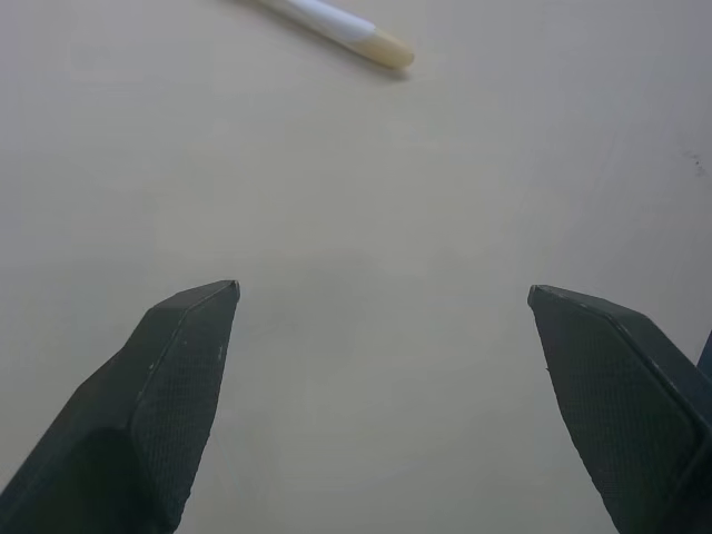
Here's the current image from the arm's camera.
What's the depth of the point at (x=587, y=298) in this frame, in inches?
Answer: about 3.2 inches
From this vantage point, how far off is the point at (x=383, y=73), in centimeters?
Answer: about 19.0 centimeters
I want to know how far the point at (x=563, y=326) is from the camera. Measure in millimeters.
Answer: about 83 millimeters
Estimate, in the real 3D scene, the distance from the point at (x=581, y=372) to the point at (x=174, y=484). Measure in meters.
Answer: about 0.070 meters
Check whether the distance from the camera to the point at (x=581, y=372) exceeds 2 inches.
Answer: yes
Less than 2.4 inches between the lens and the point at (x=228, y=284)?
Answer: no
